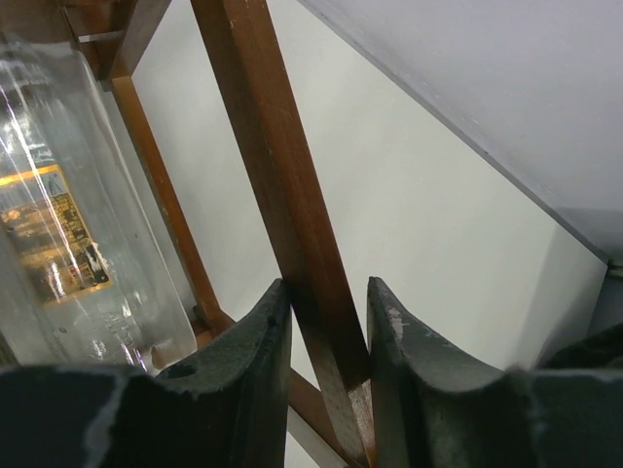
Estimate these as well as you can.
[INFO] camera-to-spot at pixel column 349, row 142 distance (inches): 16.2
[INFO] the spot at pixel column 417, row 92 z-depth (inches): 17.6
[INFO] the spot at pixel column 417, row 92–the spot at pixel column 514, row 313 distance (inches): 13.0
